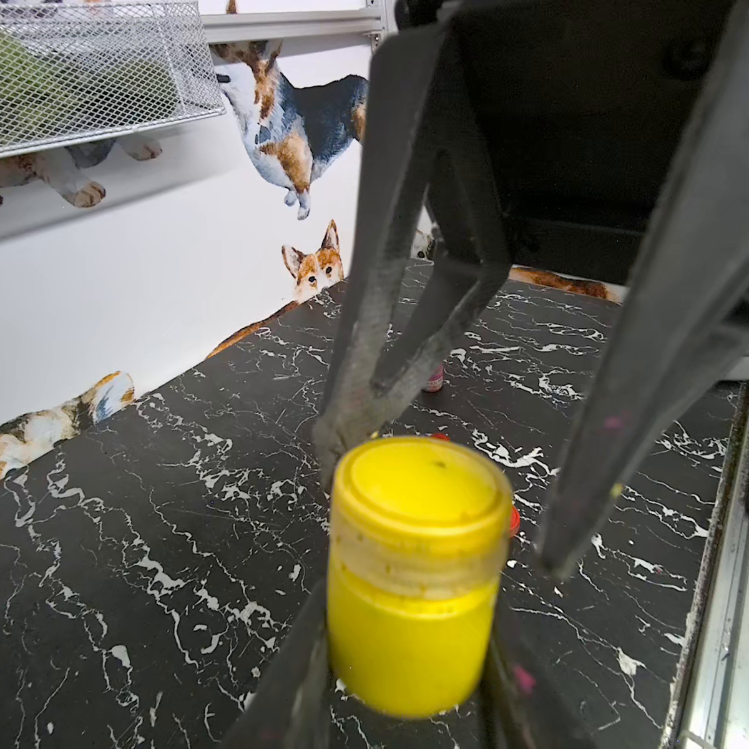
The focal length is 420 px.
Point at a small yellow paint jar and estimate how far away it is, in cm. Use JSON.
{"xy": [423, 497], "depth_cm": 7.0}
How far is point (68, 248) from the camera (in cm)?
55.2
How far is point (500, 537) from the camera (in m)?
0.069
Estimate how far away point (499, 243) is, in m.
0.117
